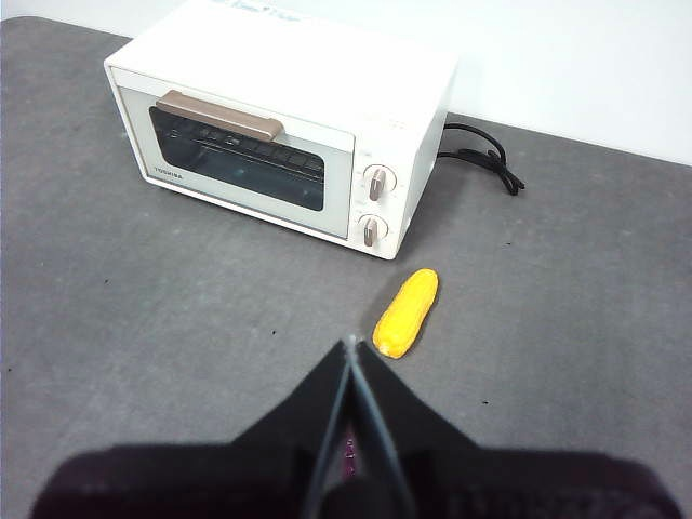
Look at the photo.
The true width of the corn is 3.9 centimeters.
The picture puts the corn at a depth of 53.7 centimeters.
